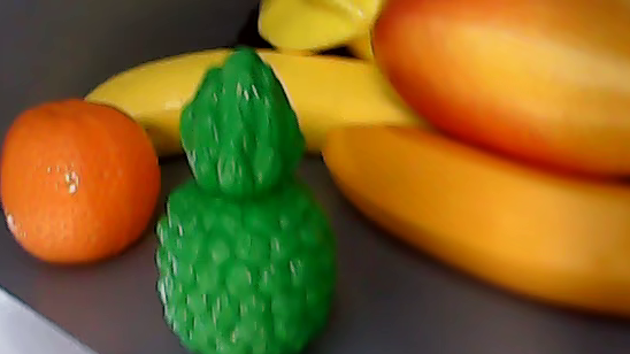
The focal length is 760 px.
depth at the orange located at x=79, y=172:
21.3 cm.
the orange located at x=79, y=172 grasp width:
4.9 cm.
